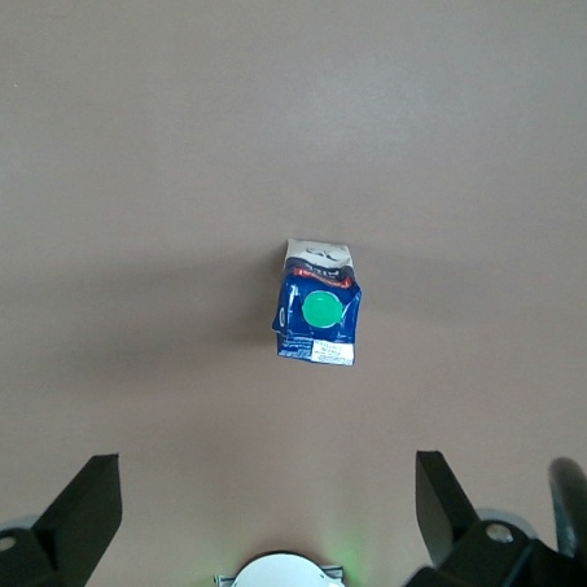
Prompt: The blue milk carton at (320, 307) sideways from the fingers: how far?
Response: 0.031 m right

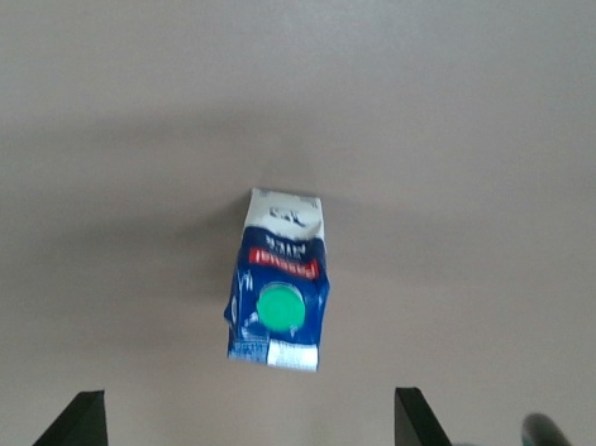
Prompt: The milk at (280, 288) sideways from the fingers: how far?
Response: 0.011 m right

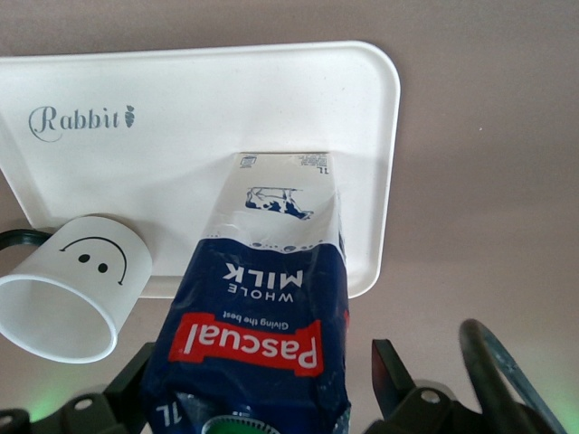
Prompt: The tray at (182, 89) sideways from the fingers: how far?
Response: 0.066 m left

